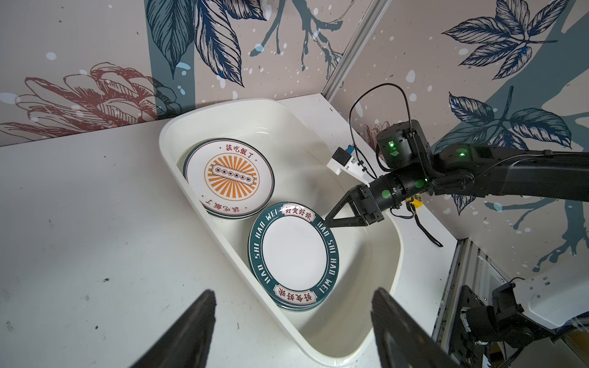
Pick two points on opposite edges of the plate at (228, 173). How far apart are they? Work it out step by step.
Real size ≈ 18.0 cm
Edge pixels: (206, 140), (255, 213)
Apparent size = √((255 − 206)² + (213 − 140)²) = 88 px
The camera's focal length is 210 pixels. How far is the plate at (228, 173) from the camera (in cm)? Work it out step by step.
Distance = focal length × real size ÷ apparent size = 210 × 18.0 ÷ 88 = 43.0 cm
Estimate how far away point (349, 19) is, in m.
0.66
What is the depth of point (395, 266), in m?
0.41
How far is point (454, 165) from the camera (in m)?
0.33
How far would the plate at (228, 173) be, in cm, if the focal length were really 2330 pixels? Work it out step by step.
Distance = focal length × real size ÷ apparent size = 2330 × 18.0 ÷ 88 = 476.6 cm
